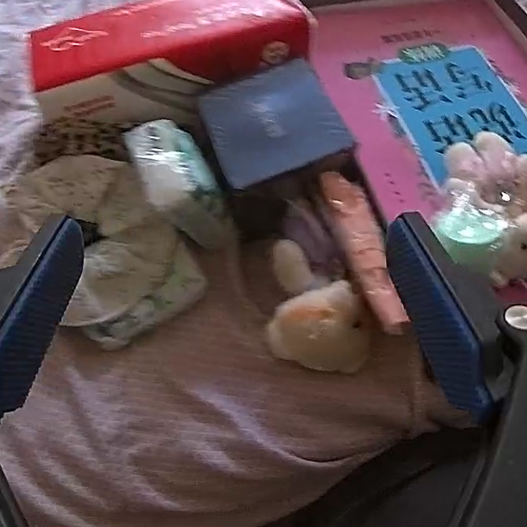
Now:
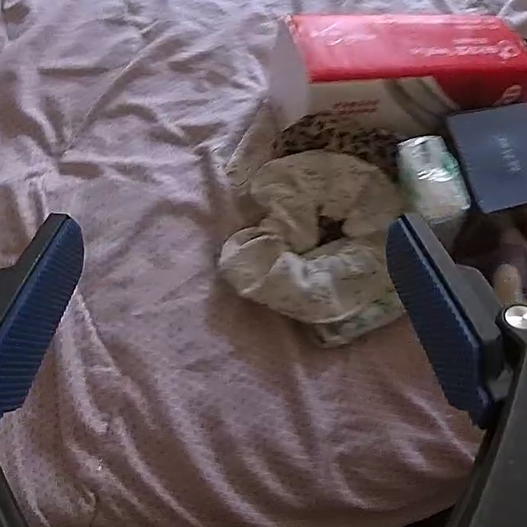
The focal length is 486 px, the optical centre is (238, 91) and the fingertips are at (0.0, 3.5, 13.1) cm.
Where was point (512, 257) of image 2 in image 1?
[290, 231]
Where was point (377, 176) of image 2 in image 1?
[125, 171]
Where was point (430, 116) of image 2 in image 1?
[181, 97]
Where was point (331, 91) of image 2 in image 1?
[59, 96]
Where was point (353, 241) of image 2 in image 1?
[108, 240]
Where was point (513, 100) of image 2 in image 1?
[283, 59]
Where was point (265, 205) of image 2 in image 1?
[19, 218]
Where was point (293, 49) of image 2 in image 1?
[30, 63]
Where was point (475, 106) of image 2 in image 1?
[234, 75]
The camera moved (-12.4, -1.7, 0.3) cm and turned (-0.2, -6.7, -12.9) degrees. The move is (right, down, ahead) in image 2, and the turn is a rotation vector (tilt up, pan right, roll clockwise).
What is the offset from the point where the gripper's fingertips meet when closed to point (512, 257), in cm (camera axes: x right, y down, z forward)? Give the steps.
Match in image 1: (290, 231)
Lens distortion: too large to triangulate
Depth by eye ≈ 24.5 cm
Right of the camera ≈ 16.4 cm
Down from the camera ≈ 10.0 cm
From the fingertips = (right, down, depth) - fingertips = (16.4, 10.0, 24.5) - (0.0, 3.5, 13.1) = (16.4, 6.5, 11.4) cm
Between the fingers? no
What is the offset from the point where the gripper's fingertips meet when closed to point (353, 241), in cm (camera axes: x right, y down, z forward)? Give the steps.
Match in image 1: (108, 240)
Lens distortion: too large to triangulate
Depth by eye ≈ 26.1 cm
Right of the camera ≈ 6.6 cm
Down from the camera ≈ 8.5 cm
From the fingertips = (right, down, depth) - fingertips = (6.6, 8.5, 26.1) - (0.0, 3.5, 13.1) = (6.6, 5.0, 13.0) cm
Between the fingers? no
